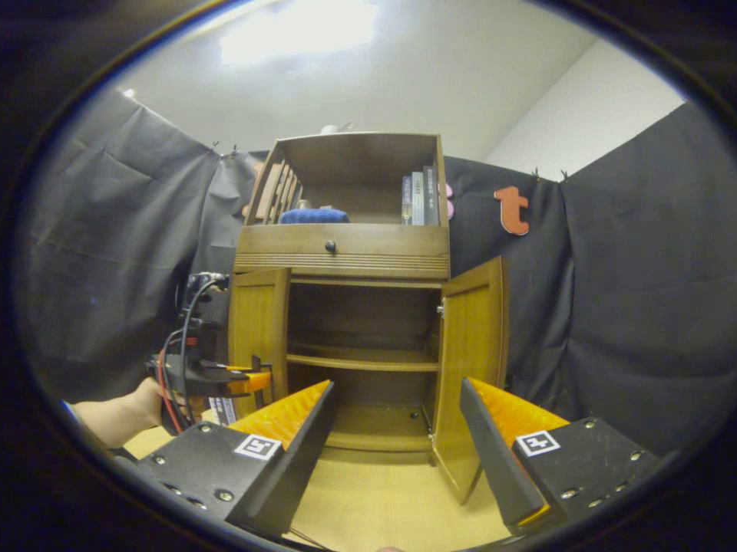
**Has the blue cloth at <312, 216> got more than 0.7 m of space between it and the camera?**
Nope

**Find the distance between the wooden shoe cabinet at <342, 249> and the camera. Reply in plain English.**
Maybe 0.436 m.

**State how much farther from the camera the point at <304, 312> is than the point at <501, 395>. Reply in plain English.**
My estimate is 0.576 m.

